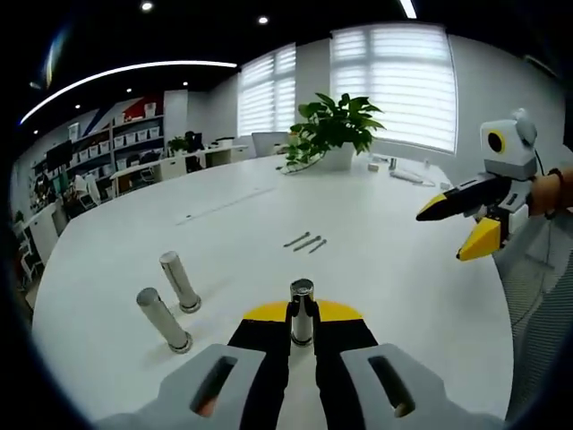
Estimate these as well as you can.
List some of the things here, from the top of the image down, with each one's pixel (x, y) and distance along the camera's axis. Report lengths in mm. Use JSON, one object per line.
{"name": "white window blind", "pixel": [266, 96], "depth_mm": 3263}
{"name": "green potted plant", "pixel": [331, 132], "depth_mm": 722}
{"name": "white storage bin", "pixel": [154, 133], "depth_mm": 3510}
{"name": "green potted plant", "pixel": [178, 145], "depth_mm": 2655}

